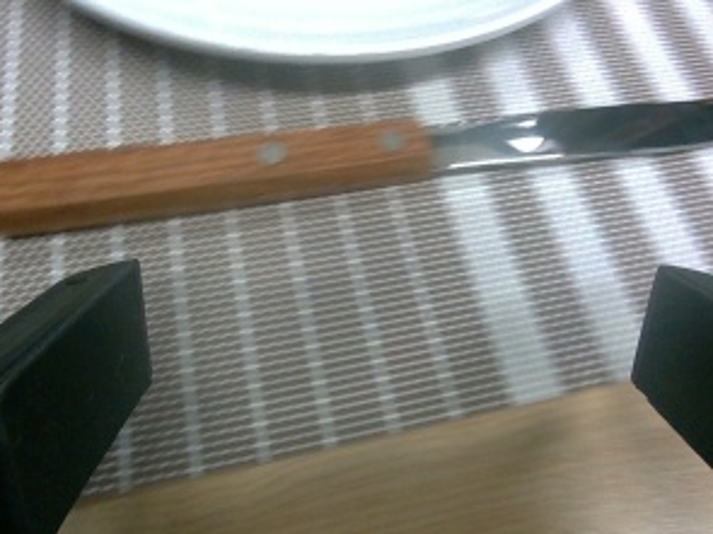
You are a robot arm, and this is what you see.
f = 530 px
**Question:** Give the depth of the steel blade at pixel (603,129) relative to the camera. A rough figure will do. Use a full sentence.
**Answer:** The image puts the steel blade at pixel (603,129) at a depth of 0.13 m.

**Question:** From this vantage point, how far off is the wooden handle at pixel (194,177)? A rough figure will do. Use a full sentence.
**Answer:** As far as I can tell, the wooden handle at pixel (194,177) is 0.11 m from the camera.

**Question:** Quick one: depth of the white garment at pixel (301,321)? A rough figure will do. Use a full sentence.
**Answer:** I can't tell, because I don't see any white garment.

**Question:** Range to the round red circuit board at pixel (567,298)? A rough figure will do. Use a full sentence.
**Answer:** This photo doesn't show any round red circuit board.

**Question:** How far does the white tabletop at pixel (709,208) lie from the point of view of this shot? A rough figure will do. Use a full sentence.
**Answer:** I'd need a view that shows the white tabletop, and this one doesn't.

